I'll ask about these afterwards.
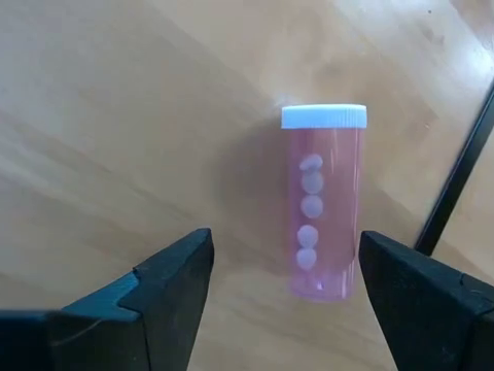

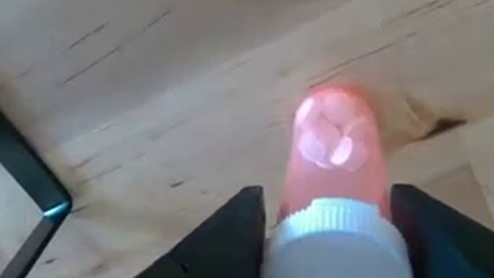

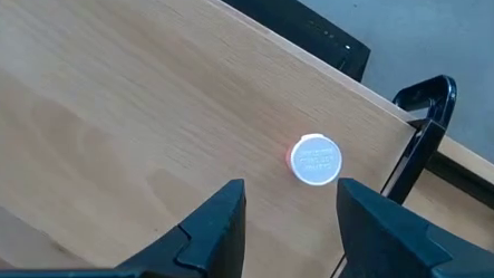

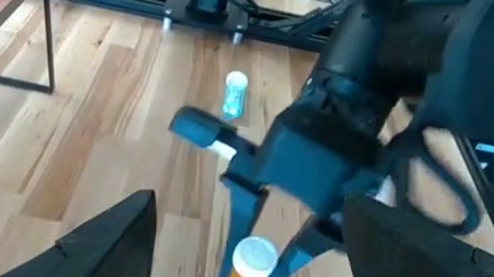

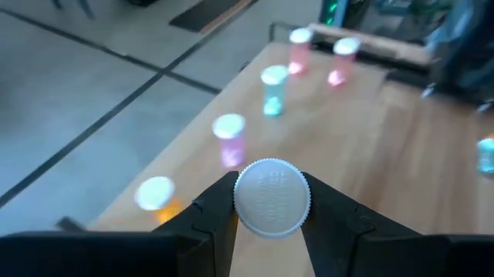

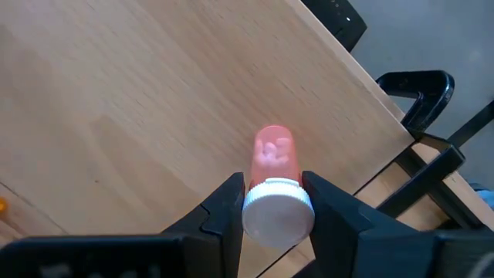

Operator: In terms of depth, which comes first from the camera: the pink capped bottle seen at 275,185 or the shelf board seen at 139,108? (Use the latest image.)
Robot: pink capped bottle
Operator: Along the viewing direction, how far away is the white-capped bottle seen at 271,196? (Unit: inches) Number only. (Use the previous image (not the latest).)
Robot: 3.4
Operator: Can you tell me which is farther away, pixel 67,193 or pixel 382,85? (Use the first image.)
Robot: pixel 382,85
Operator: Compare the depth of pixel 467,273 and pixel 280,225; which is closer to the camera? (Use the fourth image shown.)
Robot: pixel 467,273
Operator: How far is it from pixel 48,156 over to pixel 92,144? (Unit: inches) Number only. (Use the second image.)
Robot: 0.6
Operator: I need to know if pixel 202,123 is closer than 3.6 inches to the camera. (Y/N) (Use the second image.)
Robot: N
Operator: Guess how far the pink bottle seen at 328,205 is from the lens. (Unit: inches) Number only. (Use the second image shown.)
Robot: 3.5
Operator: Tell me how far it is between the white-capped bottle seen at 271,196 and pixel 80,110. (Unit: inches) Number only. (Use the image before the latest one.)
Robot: 84.2
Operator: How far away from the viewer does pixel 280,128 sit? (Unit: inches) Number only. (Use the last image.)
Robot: 5.6
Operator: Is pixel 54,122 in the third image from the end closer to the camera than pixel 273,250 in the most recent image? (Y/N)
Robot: N
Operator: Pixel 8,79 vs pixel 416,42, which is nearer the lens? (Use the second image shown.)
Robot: pixel 416,42
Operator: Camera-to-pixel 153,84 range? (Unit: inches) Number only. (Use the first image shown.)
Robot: 3.9
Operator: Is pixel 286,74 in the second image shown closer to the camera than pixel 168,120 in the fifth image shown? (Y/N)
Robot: Y
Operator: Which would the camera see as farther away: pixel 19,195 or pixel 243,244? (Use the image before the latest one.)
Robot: pixel 19,195
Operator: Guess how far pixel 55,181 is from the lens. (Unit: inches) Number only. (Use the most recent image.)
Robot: 6.0
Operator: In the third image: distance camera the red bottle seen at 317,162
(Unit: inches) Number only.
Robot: 7.4
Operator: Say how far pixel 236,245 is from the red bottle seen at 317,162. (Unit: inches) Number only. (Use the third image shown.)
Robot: 4.4
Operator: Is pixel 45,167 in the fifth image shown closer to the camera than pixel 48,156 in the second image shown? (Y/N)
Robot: N
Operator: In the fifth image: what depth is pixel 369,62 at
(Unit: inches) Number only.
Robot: 24.4
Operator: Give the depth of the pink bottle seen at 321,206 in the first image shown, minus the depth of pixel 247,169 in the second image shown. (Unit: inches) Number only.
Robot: -1.9
